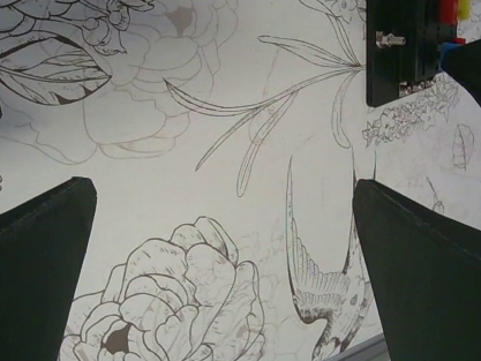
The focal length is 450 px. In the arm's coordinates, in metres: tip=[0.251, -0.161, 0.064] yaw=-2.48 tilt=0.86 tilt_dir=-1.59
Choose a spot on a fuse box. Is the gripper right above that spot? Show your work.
Fuse box: pixel (408, 28)
Going straight down, the gripper lands at: (130, 146)
Gap right in the image: about 0.173 m
Gap up in the image: about 0.048 m
Image right, in the arm's axes = (cos(yaw), sin(yaw)) = (cos(-2.48), sin(-2.48)) = (-0.789, -0.614)
Image up, in the arm's axes = (-sin(yaw), cos(yaw)) = (0.614, -0.789)
Move = gap right * image right + gap up * image up = 0.173 * (-0.789, -0.614) + 0.048 * (0.614, -0.789) = (-0.107, -0.144) m
Target = tip + move = (0.251, -0.161) + (-0.107, -0.144) = (0.144, -0.305) m
Distance to move = sqrt((-0.107)^2 + (-0.144)^2) = 0.179 m
Lined up (within 0.02 m)? 0.179 >= 0.02, so no
